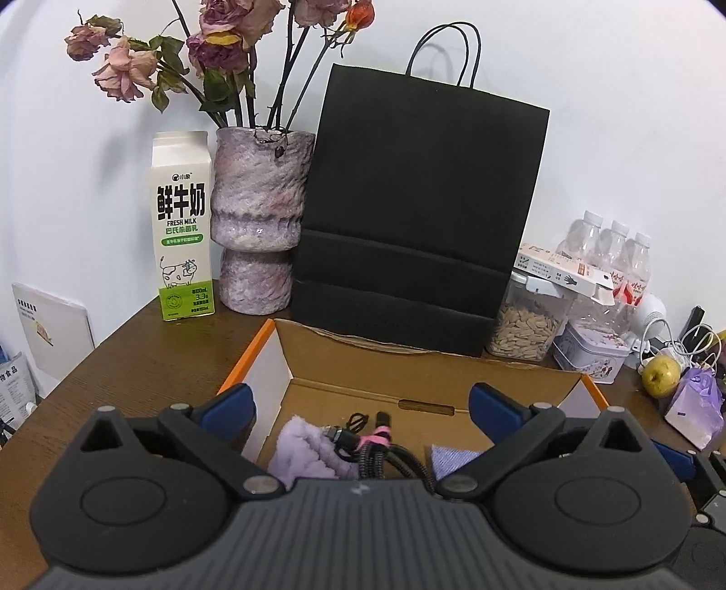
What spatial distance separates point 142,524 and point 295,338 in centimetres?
26.7

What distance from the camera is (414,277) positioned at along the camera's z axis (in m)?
0.393

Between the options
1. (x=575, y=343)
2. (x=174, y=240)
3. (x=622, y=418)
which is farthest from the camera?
(x=575, y=343)

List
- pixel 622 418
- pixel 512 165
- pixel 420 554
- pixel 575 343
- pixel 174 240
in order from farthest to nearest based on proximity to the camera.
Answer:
1. pixel 575 343
2. pixel 174 240
3. pixel 512 165
4. pixel 622 418
5. pixel 420 554

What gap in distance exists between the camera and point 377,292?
40.5cm

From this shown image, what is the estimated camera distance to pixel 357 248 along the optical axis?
0.387 m

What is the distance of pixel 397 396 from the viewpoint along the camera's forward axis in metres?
0.326

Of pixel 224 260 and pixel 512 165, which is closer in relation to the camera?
pixel 512 165

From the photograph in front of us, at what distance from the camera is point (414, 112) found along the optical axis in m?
0.320

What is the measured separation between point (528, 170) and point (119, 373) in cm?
48.8

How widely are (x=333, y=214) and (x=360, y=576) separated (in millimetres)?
366

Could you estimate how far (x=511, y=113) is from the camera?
0.297 metres

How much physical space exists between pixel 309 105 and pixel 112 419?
459mm

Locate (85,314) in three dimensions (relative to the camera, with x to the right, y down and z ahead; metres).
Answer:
(-0.658, 0.029, 0.612)

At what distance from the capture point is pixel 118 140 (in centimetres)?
44.2

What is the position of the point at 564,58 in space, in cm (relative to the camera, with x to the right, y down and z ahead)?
(30.0, -36.1, 33.4)

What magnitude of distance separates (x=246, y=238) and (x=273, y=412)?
20.2 cm

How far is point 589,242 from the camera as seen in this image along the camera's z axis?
43.5 centimetres

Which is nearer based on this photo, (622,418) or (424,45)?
(622,418)

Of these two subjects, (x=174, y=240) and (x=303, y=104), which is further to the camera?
(x=303, y=104)

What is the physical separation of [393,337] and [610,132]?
46.8 centimetres

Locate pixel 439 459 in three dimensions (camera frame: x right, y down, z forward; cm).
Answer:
(6.4, 12.8, 25.3)

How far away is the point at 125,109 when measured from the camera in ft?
1.368
